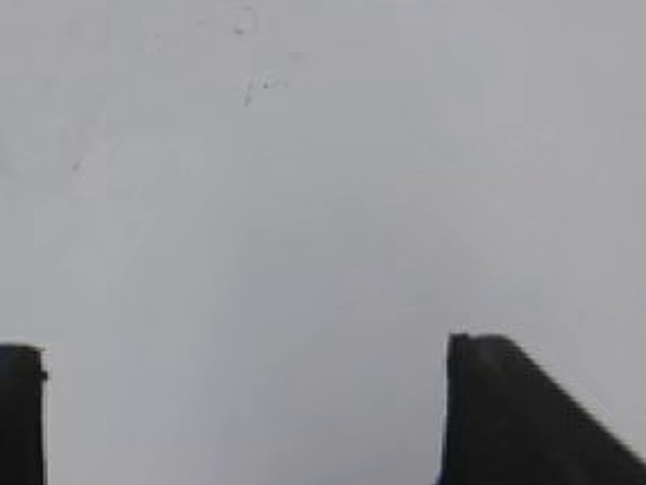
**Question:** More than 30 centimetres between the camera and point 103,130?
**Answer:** Yes.

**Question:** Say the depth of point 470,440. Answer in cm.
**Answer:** 11.1 centimetres.

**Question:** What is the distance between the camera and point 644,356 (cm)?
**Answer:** 40.3 centimetres.

